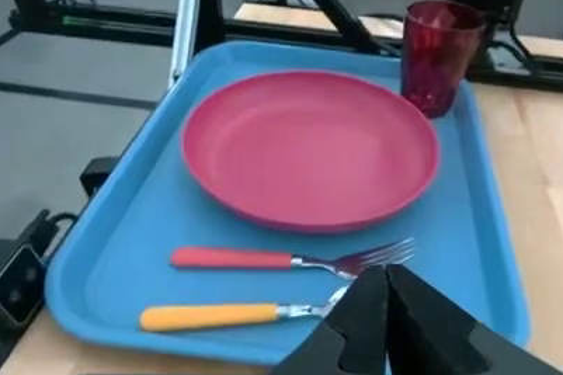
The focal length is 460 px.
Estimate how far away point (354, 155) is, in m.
0.47
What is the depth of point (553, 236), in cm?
41.6
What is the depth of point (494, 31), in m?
0.59
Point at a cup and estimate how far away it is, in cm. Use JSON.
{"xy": [440, 54], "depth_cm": 48.0}
